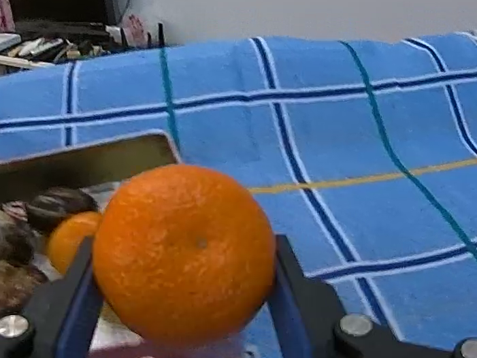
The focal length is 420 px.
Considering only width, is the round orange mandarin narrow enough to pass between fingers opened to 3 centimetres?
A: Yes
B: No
B: No
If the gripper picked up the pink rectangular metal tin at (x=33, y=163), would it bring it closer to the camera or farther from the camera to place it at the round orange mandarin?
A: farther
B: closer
B: closer
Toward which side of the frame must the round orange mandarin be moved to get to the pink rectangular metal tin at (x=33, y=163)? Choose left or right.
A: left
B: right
A: left
